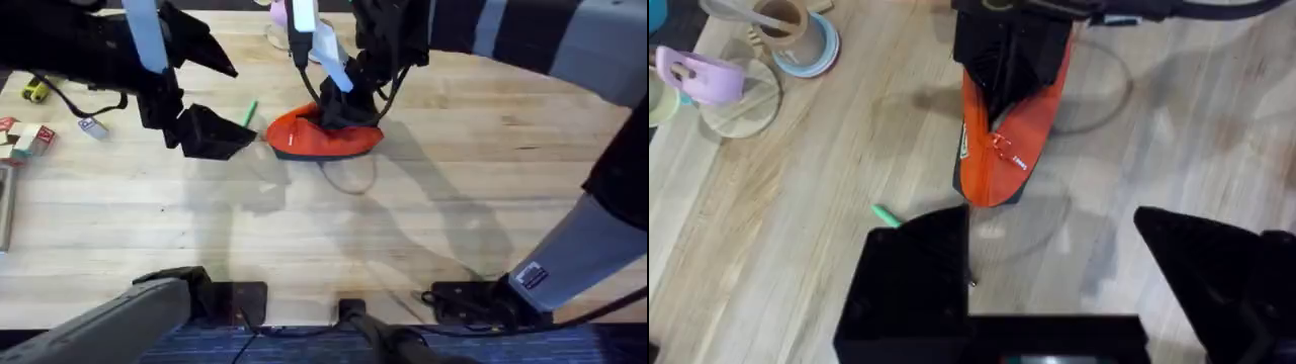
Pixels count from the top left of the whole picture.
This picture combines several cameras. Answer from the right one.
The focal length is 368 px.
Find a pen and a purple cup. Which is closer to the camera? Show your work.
Pen: pixel (886, 215), depth: about 41.4 cm
Purple cup: pixel (699, 75), depth: about 33.4 cm
Compare the depths: 33.4 < 41.4
Closer: purple cup
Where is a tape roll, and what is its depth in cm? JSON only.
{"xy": [801, 41], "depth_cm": 39.7}
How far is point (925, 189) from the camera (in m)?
0.423
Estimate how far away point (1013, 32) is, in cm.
28.6
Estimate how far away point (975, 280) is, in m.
0.406
